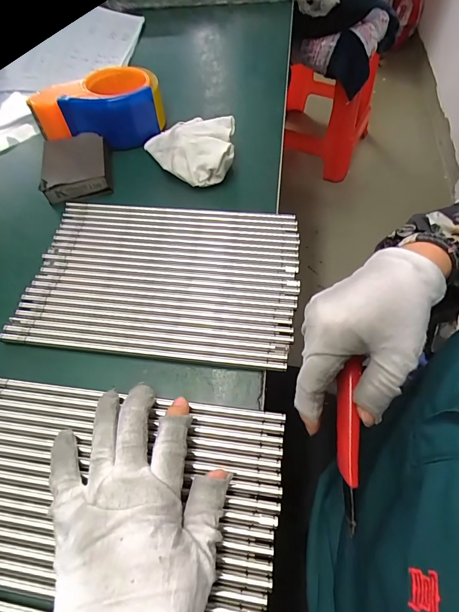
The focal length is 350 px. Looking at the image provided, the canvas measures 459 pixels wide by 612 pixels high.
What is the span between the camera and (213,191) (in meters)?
0.39

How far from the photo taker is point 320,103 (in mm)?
1508

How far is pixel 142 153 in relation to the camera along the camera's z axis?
1.396ft

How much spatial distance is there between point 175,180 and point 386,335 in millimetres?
280

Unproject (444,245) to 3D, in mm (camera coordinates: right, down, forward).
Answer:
(146, -41, 240)

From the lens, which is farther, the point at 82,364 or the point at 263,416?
the point at 82,364

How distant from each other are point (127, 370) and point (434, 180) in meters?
1.61

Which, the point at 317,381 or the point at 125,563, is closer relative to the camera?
the point at 125,563

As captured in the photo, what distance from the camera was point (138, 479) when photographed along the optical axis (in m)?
0.21

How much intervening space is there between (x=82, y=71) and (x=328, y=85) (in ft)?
4.04

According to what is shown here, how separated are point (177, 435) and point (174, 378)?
2.39 inches

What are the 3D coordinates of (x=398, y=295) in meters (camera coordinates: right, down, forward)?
(0.107, -0.007, 0.222)

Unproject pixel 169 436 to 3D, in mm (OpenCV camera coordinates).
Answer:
(-39, 86, 231)

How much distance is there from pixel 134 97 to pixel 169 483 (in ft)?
1.29

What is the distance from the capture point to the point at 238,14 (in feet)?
1.94

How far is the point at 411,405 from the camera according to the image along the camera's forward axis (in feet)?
0.75

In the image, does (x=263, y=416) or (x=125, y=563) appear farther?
(x=263, y=416)

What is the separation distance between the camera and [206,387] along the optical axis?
281 mm

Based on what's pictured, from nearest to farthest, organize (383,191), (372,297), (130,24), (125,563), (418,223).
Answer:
(125,563), (372,297), (418,223), (130,24), (383,191)

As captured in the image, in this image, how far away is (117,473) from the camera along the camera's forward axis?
0.22m

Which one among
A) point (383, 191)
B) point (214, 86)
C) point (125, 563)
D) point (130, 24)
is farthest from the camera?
point (383, 191)

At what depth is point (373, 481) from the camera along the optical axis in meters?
0.24

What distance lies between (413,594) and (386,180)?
1594mm
